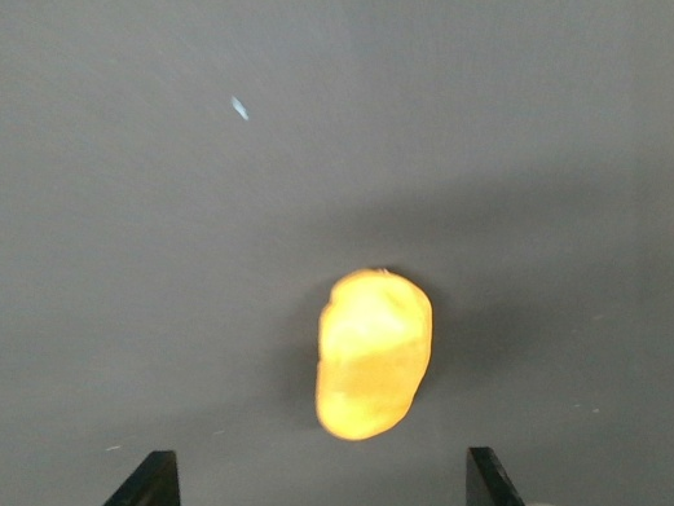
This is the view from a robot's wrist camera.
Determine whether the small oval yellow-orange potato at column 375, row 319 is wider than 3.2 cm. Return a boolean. true
